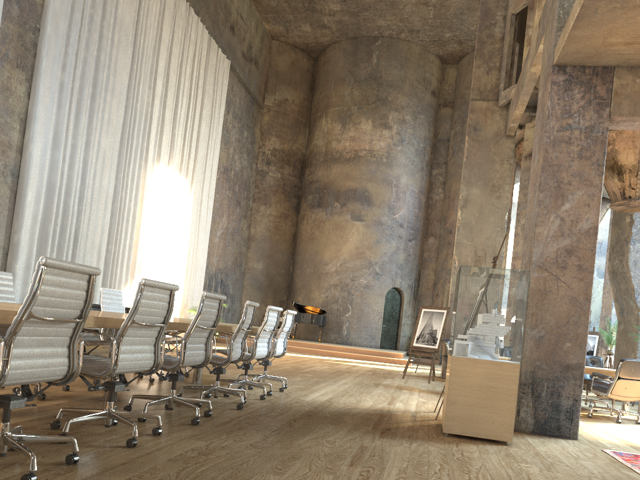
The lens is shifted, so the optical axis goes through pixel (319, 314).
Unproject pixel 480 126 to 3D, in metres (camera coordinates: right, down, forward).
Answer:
(3.72, -4.34, 12.69)

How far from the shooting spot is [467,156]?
501 inches

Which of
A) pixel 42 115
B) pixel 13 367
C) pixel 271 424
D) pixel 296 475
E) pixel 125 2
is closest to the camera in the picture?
pixel 13 367

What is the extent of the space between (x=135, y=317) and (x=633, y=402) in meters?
10.4

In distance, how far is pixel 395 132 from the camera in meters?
19.9

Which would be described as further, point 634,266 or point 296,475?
point 634,266

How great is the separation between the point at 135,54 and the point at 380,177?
32.9ft

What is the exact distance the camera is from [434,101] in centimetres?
2084

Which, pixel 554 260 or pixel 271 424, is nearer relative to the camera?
pixel 271 424

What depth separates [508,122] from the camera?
12.3m

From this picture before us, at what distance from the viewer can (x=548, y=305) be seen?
5.67 metres

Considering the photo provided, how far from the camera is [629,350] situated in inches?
463

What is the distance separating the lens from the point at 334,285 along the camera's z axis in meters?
19.8

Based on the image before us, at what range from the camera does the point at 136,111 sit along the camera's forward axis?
12.2 m

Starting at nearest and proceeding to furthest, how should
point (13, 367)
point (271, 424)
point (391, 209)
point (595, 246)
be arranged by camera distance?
1. point (13, 367)
2. point (271, 424)
3. point (595, 246)
4. point (391, 209)

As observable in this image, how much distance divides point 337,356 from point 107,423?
13749 mm

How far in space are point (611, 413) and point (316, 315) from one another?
1152 cm

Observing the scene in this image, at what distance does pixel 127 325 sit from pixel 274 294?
59.1 ft

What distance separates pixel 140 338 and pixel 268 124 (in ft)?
62.0

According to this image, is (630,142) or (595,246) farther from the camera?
(630,142)

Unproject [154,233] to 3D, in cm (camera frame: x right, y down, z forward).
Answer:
(-409, -199, 1352)

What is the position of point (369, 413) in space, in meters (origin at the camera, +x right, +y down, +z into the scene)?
(0.53, 1.05, 5.82)

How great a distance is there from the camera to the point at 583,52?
5.46 m
